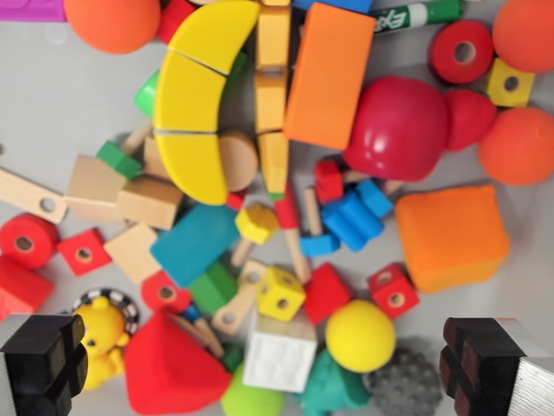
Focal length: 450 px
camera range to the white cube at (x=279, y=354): 39.2 centimetres
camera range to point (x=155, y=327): 39.9 centimetres
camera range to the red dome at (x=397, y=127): 30.9 centimetres
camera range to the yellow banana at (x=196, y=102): 30.3 centimetres
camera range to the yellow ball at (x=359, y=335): 38.1 centimetres
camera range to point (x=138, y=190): 35.9 centimetres
